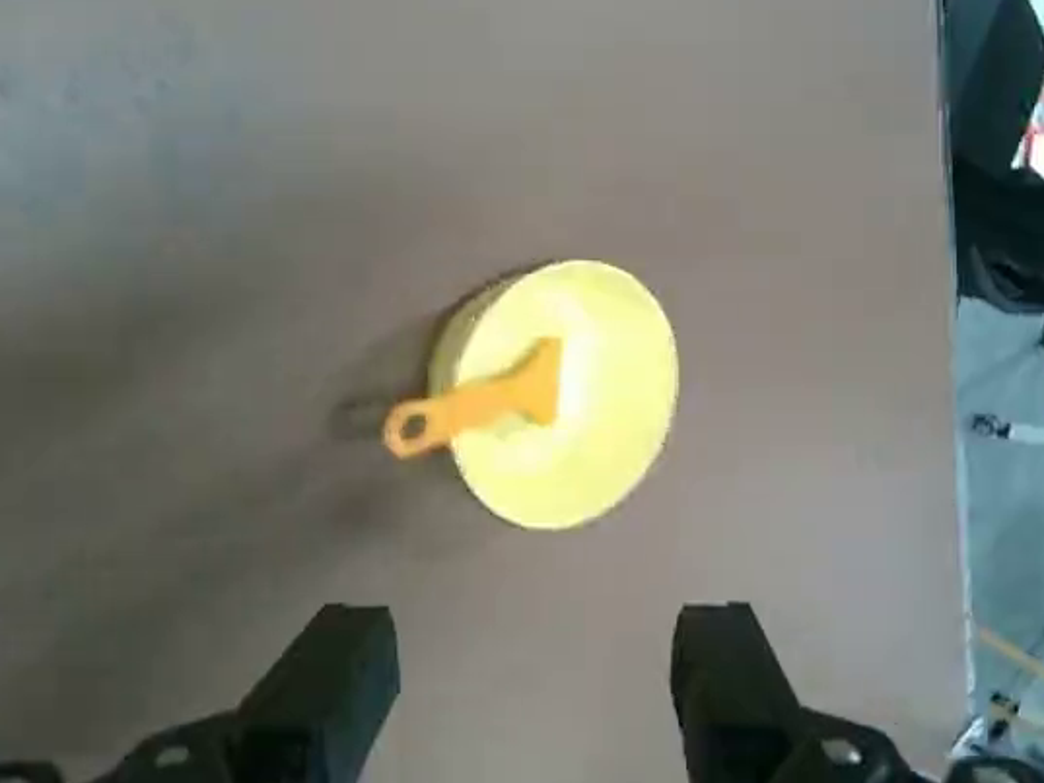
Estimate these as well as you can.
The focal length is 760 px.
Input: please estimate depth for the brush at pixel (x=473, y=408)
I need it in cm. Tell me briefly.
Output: It's roughly 30.0 centimeters from the lens.
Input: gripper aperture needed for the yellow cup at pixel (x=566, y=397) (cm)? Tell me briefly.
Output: roughly 11.8 centimeters
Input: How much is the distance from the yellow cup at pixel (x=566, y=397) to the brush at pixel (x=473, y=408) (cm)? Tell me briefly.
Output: The distance is about 8.3 centimeters.
